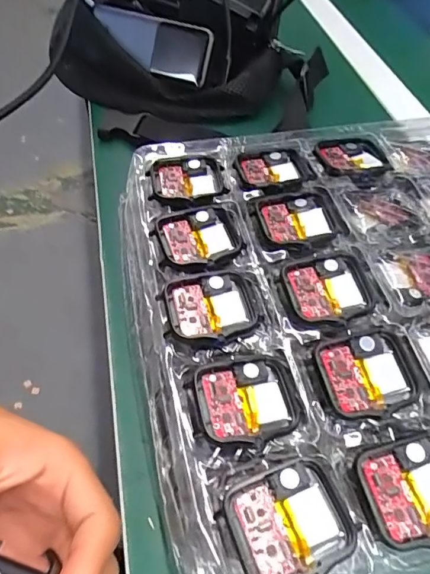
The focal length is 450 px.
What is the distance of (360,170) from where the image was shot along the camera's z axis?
0.29 meters

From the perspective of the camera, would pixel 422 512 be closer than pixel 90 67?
Yes

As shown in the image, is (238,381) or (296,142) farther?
(296,142)

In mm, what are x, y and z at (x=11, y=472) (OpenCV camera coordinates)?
(-90, 82, 199)

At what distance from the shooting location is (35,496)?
20.7 centimetres

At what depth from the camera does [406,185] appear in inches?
11.47

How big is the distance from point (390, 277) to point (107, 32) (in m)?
0.36

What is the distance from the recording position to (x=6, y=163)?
1.45 meters

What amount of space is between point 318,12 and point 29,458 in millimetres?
696

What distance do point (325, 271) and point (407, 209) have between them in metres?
0.08

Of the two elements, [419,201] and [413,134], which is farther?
[413,134]

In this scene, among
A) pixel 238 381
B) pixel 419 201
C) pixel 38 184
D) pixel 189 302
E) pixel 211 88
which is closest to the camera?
pixel 238 381

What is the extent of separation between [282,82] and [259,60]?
33 millimetres

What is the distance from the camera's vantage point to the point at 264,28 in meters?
0.45

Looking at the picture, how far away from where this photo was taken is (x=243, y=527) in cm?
16.7

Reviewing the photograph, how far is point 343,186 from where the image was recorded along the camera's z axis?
28.4cm

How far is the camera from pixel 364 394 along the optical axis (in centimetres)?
20.2

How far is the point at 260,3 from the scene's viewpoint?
16.86 inches

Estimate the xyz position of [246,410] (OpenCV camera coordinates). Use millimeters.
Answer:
(14, 54, 197)

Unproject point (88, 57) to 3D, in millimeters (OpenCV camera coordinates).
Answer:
(-128, -233, 458)

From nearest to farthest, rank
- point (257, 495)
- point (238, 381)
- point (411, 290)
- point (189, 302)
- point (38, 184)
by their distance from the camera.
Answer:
1. point (257, 495)
2. point (238, 381)
3. point (189, 302)
4. point (411, 290)
5. point (38, 184)

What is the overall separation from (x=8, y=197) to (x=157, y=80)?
1.10 meters

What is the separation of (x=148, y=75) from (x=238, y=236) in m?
0.27
